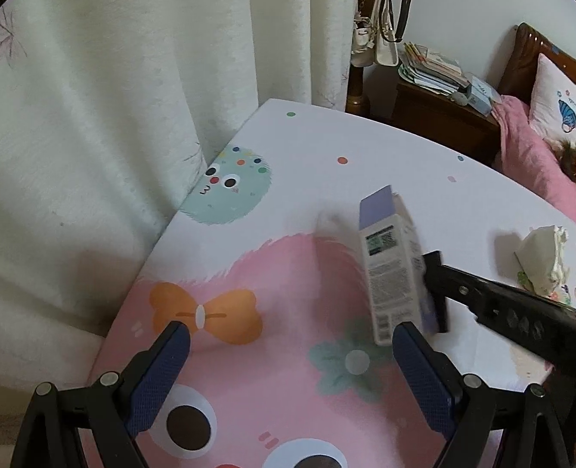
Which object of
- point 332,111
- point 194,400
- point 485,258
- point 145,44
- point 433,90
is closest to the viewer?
point 145,44

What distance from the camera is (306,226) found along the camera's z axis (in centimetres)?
25.7

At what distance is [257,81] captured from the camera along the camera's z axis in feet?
1.190

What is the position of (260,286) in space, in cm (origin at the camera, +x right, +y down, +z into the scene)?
(-2.4, 4.5, 22.7)

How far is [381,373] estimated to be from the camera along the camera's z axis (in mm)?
183

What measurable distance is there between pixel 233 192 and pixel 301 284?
0.415ft

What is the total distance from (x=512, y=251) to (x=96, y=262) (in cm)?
44.7

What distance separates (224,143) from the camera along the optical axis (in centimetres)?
33.3

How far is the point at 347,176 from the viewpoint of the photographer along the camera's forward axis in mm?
291

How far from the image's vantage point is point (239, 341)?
20.1 centimetres

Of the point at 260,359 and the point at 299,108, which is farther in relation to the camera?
the point at 299,108

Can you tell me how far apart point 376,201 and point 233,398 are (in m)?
0.192

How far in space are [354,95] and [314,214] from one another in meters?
1.041

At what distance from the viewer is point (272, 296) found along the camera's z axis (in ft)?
0.726

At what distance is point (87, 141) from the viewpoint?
165mm

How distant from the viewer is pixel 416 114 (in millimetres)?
857

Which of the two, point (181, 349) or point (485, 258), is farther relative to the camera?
point (485, 258)

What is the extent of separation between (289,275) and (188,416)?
152 mm

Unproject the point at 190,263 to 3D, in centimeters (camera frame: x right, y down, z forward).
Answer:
(-9.3, 2.7, 23.9)

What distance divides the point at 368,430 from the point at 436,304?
113 millimetres

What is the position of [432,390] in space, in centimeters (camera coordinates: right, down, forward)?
(4.7, 5.0, 6.6)

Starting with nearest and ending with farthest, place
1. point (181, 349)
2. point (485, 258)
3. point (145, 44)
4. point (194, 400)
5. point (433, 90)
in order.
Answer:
point (181, 349) < point (145, 44) < point (194, 400) < point (485, 258) < point (433, 90)

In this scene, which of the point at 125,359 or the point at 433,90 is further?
the point at 433,90
